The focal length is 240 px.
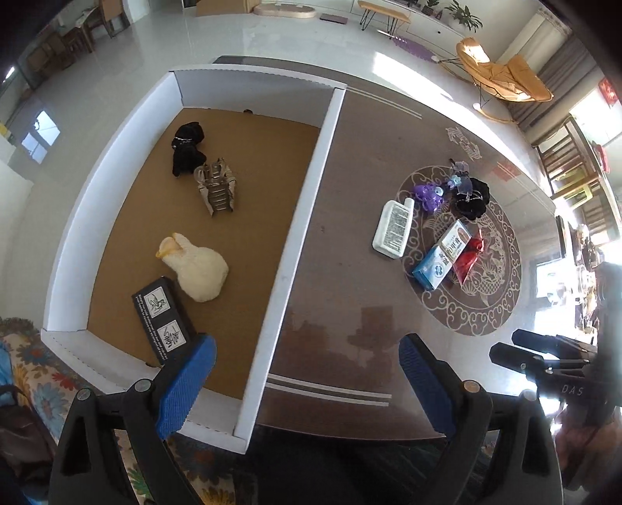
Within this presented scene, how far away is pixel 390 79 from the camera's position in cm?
46.2

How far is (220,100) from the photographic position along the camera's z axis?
33.8 cm

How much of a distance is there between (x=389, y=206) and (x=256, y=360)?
0.941ft

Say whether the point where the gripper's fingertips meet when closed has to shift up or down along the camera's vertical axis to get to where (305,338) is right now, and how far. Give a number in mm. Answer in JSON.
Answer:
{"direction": "down", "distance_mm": 57}

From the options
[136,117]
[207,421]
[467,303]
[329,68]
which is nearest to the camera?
[207,421]

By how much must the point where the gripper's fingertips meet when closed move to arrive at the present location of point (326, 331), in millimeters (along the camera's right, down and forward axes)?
(30, 49, 184)

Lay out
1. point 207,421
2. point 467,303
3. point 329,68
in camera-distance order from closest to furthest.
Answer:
point 207,421 → point 467,303 → point 329,68

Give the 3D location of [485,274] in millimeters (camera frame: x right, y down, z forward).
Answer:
(349, 10, 365)

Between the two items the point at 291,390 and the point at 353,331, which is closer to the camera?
the point at 291,390

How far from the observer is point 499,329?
1.141ft

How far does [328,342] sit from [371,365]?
74mm

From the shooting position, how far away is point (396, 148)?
391 mm

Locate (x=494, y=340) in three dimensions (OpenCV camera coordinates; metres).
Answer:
(0.371, 0.137, 0.342)

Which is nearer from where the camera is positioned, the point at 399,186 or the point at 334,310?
the point at 334,310

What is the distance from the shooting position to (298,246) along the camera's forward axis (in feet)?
0.739

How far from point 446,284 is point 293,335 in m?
0.263

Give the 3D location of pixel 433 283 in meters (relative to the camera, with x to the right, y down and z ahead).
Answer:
(0.192, 0.021, 0.319)

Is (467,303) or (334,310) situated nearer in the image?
(334,310)

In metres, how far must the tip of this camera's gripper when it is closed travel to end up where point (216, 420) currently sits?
0.168

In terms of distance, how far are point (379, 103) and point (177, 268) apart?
50.7cm

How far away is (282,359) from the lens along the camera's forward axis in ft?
0.987

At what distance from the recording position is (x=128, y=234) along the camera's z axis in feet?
0.982

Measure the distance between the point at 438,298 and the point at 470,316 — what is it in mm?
85

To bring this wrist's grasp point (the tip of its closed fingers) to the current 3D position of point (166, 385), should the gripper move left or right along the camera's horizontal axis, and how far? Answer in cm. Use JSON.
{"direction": "left", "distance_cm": 5.0}

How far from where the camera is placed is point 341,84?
28.0 centimetres

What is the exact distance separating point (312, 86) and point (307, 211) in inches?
8.90

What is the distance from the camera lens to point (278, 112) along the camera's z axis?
0.353 meters
